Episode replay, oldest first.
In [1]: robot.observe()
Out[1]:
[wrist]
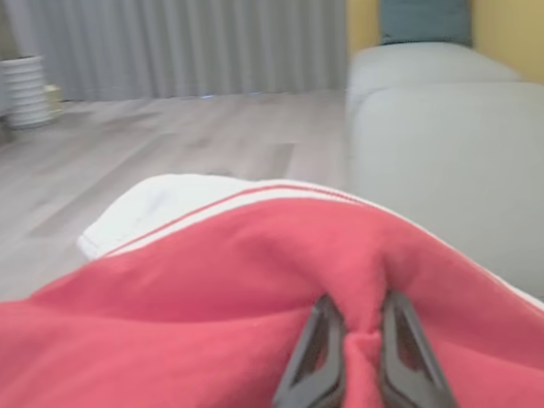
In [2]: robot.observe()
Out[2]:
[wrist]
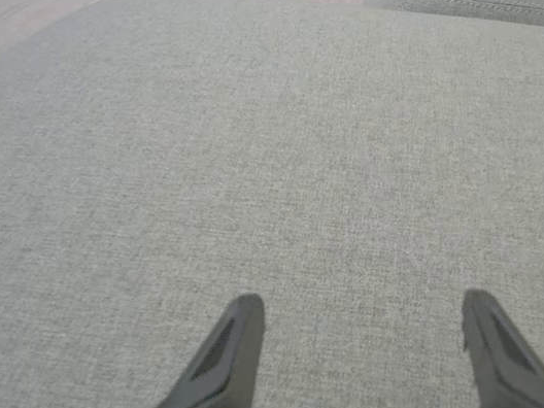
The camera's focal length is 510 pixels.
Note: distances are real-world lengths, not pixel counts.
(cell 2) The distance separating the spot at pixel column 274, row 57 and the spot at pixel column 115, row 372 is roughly 0.21 m.
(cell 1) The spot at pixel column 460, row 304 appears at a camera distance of 0.11 m.
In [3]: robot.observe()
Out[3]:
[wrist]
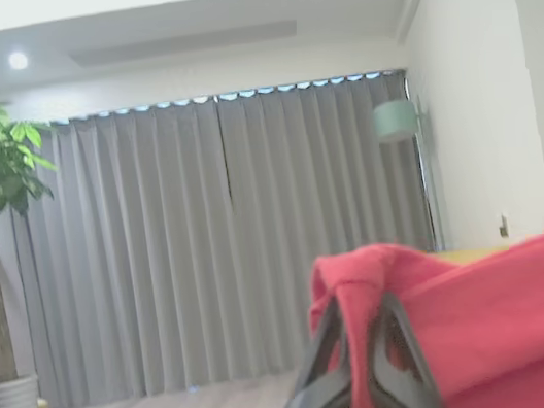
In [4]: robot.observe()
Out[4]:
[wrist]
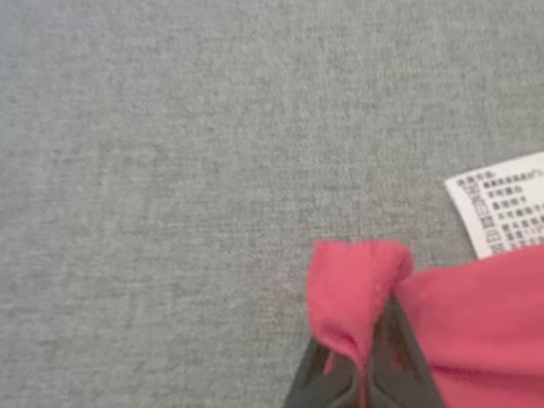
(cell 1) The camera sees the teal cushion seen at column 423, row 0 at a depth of 2.41 m.
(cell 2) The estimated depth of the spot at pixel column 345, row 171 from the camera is 0.21 m.
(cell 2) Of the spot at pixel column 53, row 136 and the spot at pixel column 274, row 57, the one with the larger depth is the spot at pixel column 274, row 57.
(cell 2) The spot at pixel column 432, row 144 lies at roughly 0.22 m from the camera.
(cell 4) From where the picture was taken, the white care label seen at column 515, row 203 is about 0.11 m away.
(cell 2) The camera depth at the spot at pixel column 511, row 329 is 0.08 m.
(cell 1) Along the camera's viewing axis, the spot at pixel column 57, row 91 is 3.49 m out.
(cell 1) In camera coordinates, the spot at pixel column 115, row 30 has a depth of 3.63 m.
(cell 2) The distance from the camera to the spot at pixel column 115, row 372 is 0.15 m.
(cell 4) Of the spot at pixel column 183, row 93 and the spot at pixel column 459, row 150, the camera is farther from the spot at pixel column 183, row 93.
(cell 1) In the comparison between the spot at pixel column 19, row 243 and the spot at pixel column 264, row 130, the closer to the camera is the spot at pixel column 19, row 243.
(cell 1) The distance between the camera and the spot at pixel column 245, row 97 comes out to 3.48 m.
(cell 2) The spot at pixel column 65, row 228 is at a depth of 0.20 m.
